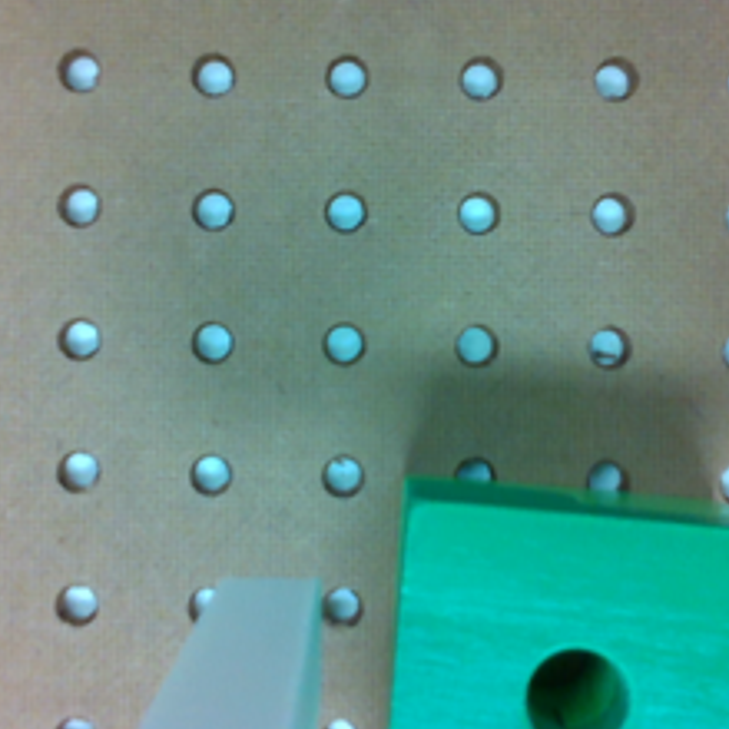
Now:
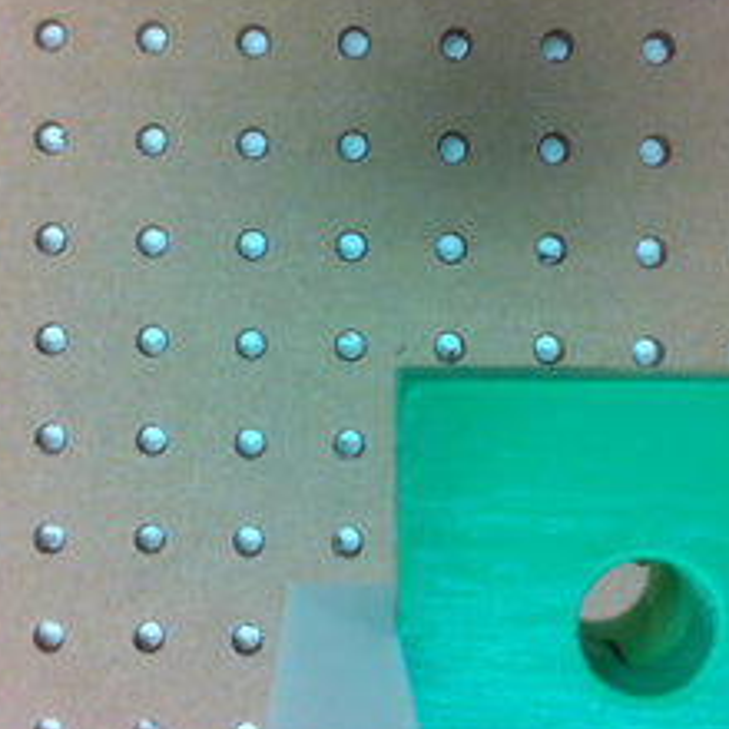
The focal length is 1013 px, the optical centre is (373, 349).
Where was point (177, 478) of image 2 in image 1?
[112, 655]
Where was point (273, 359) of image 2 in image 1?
[240, 494]
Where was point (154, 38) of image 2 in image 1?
[82, 71]
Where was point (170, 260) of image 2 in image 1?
[103, 363]
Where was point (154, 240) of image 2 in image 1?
[81, 337]
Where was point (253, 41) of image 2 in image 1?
[213, 75]
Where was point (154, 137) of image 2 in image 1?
[82, 202]
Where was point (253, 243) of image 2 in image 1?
[214, 341]
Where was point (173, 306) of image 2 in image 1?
[108, 425]
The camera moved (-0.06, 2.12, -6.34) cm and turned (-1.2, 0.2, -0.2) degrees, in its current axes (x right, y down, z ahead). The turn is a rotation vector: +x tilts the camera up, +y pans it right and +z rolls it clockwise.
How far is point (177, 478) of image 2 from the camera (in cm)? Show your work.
Match in image 1: (112, 655)
Lens distortion: small
Without the rotation = (112, 655) rotated by (1.2, -0.2, 0.2) degrees = (109, 631)
Shift in y = 631 - 478 = 153 px
Pixels from centre = 631 - 349 = 282 px
Depth = (focal length × move down - pixels from centre × move ahead) / shift = (1013 × 2.12 - 282 × (-6.34)) / 153 = (2147.56 - (-1787.88)) / 153 = 3935.44 / 153 = 25.7 cm
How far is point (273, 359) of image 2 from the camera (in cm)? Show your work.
Match in image 1: (240, 494)
Lens distortion: small
Without the rotation = (240, 494) rotated by (1.2, -0.2, 0.2) degrees = (236, 472)
Shift in y = 472 - 359 = 113 px
Pixels from centre = 472 - 349 = 123 px
Depth = (focal length × move down - pixels from centre × move ahead) / shift = (1013 × 2.12 - 123 × (-6.34)) / 113 = (2147.56 - (-779.82)) / 113 = 2927.38 / 113 = 25.9 cm
